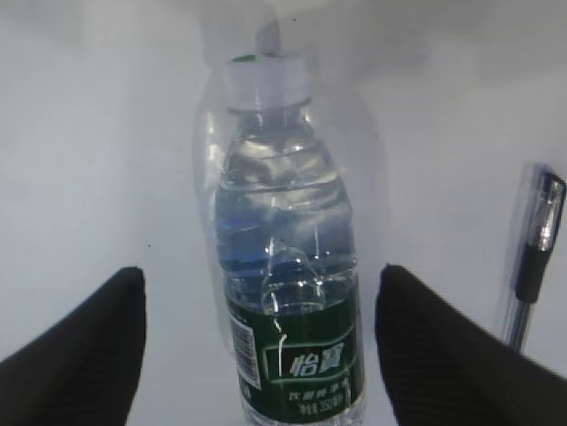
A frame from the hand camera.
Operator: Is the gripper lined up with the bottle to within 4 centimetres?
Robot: Yes
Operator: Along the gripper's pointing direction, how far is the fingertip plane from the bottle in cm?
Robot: 6.8 centimetres
